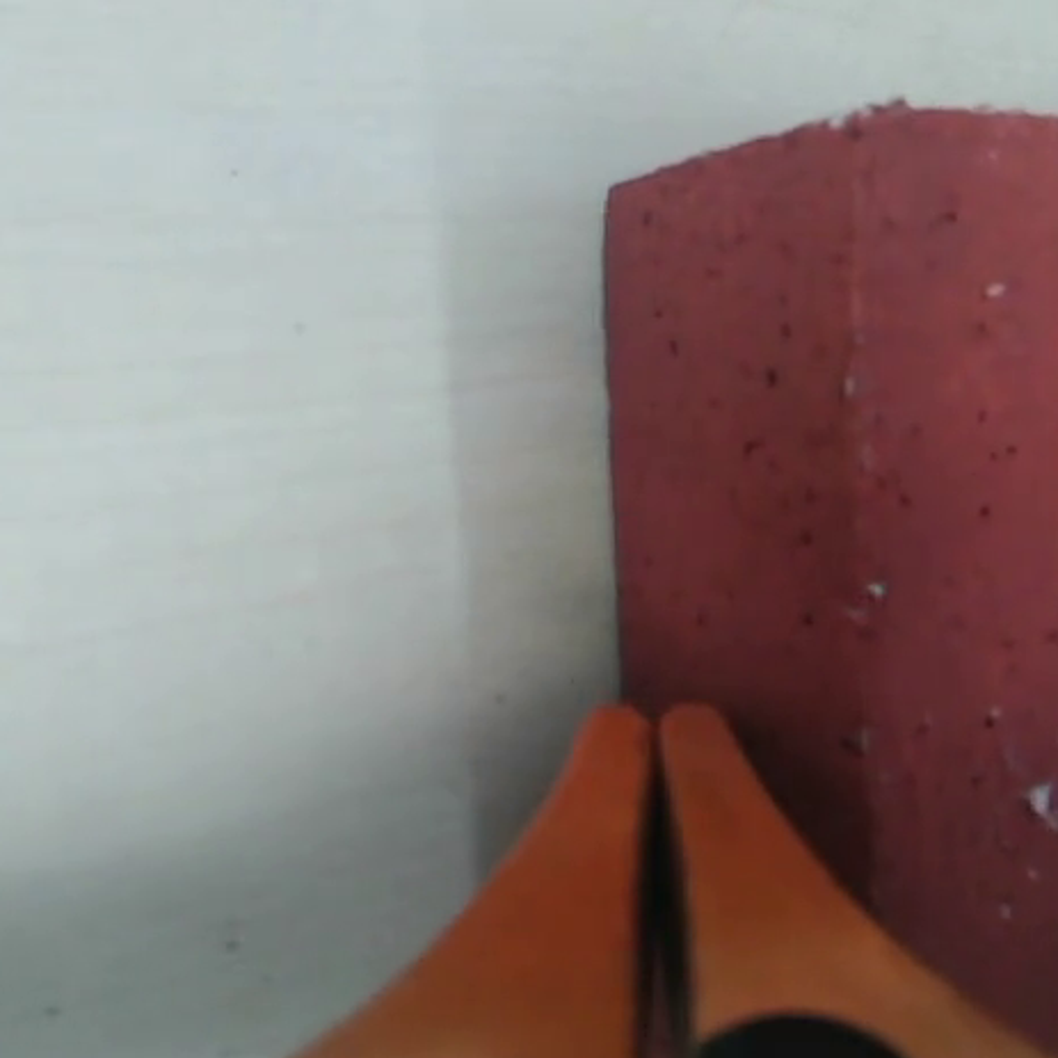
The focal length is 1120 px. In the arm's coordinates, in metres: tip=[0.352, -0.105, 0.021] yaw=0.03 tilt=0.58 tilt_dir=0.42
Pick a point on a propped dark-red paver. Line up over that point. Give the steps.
Propped dark-red paver: at (995, 401)
Where the gripper would land: (547, 721)
Gap right in the image ~ 0.020 m
Gap up in the image ~ 0.043 m
Image right, in the arm's axes = (cos(yaw), sin(yaw)) = (cos(0.03), sin(0.03)) = (1.000, 0.030)
Image up, in the arm's axes = (-sin(yaw), cos(yaw)) = (-0.030, 1.000)
Move = gap right * image right + gap up * image up = 0.020 * (1.000, 0.030) + 0.043 * (-0.030, 1.000) = (0.019, 0.044) m
New position = tip + move = (0.352, -0.105) + (0.019, 0.044) = (0.371, -0.061) m
Length of the move = sqrt(0.019**2 + 0.044**2) = 0.048 m
Already lined up (within 0.02 m)? 0.048 >= 0.02, so no
